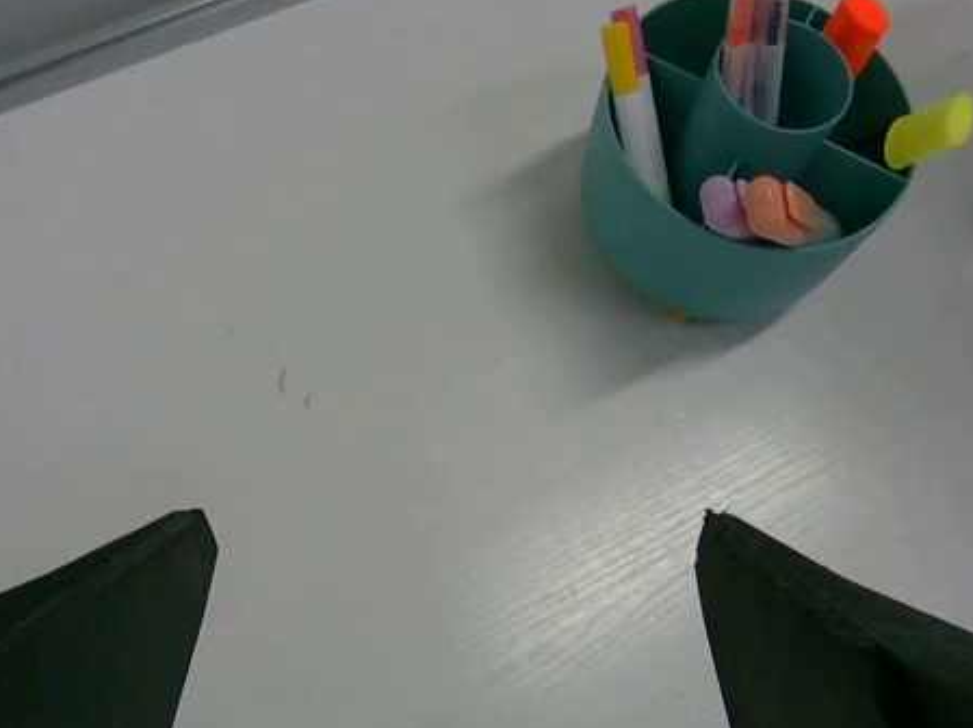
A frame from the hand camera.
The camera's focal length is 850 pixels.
[request] Is it the orange-capped marker @ x=859, y=20 or the teal cup @ x=681, y=265 that's closer to the gripper fingers?
[reply] The teal cup
